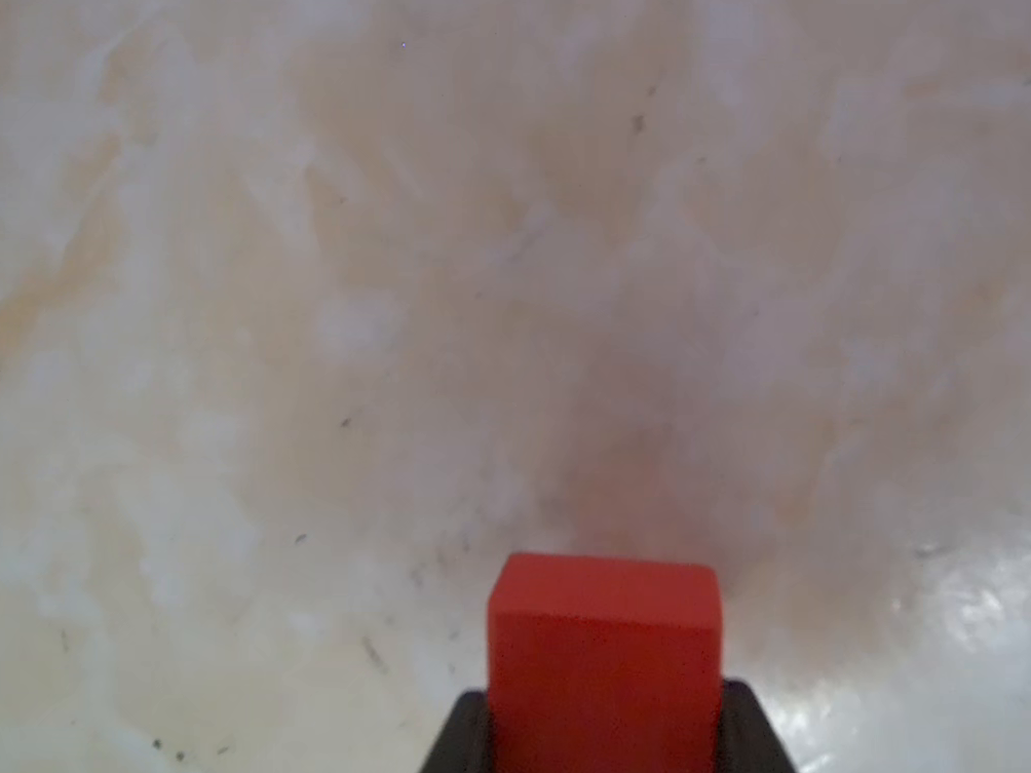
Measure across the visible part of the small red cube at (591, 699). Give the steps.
True size ≈ 2.7 cm
Opposite edges: (489, 694), (719, 707)
Size in pixels = √((719 − 489)² + (707 − 694)²) = 230 px
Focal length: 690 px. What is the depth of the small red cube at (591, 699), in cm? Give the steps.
Distance = focal length × true size ÷ size in pixels = 690 × 2.7 ÷ 230 = 8.1 cm
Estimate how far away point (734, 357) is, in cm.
11.4
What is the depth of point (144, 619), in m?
0.136
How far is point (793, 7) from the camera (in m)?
0.107
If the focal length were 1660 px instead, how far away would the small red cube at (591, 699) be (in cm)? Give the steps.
Distance = focal length × true size ÷ size in pixels = 1660 × 2.7 ÷ 230 = 19.5 cm
